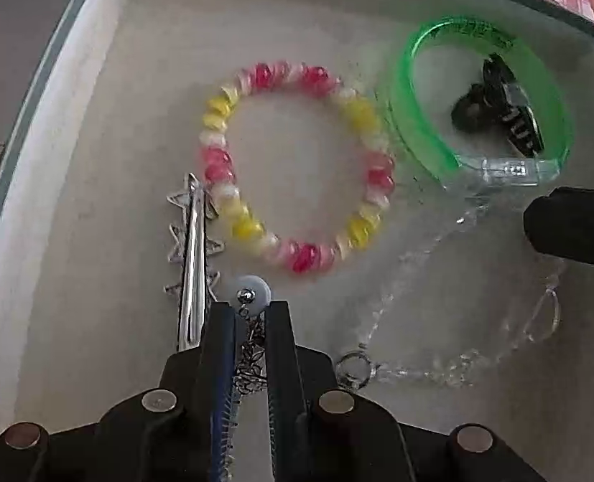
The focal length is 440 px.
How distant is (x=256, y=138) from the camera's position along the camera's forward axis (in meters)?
0.14

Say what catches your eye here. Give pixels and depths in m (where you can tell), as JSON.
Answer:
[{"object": "shallow white-lined box", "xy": [246, 12], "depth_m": 0.154}, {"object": "white bead", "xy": [251, 290], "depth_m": 0.130}, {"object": "pink-and-yellow bead bracelet", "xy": [292, 169]}, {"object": "silver hair clip", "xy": [192, 256], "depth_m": 0.129}, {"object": "clear bead chain", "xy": [426, 300]}, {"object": "green bangle", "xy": [483, 97]}]

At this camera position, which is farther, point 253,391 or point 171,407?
point 253,391

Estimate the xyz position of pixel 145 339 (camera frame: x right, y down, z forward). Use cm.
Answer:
(-4.6, 3.1, 12.8)

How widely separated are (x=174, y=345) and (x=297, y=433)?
2.41 inches

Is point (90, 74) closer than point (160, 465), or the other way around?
point (160, 465)

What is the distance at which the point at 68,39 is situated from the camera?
11.7 centimetres

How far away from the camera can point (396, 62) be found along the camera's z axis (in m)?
0.15

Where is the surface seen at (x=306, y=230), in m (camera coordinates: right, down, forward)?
(0.003, -0.003, 0.138)

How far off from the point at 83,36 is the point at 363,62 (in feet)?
0.33

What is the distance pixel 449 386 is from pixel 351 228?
0.204ft

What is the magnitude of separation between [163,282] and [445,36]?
140 mm

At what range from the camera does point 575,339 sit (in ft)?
0.47

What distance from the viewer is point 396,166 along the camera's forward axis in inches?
5.75

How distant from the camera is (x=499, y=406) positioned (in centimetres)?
13.6

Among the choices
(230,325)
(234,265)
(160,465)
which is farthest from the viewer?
(234,265)

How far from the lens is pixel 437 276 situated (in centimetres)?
14.2

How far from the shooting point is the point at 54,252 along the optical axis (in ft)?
0.43
